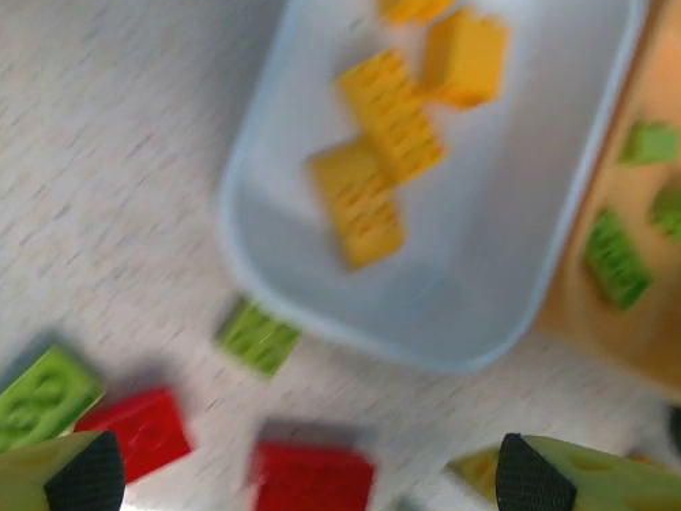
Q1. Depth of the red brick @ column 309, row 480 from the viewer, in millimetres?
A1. 264 mm

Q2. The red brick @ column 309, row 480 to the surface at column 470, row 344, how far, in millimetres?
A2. 105 mm

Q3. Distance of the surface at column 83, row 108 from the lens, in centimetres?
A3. 23.4 cm

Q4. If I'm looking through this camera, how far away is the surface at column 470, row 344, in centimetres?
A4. 26.3 cm

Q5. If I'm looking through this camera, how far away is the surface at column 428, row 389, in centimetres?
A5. 31.5 cm

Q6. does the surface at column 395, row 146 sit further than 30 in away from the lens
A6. no

